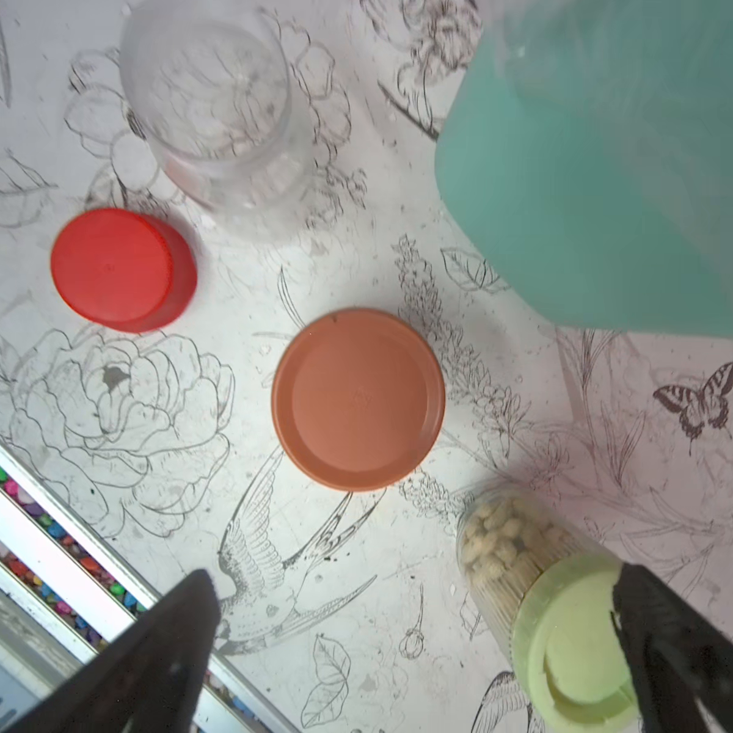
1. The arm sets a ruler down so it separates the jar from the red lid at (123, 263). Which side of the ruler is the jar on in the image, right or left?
right
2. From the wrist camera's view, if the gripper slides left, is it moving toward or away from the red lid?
toward
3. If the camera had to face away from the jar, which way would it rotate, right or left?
left
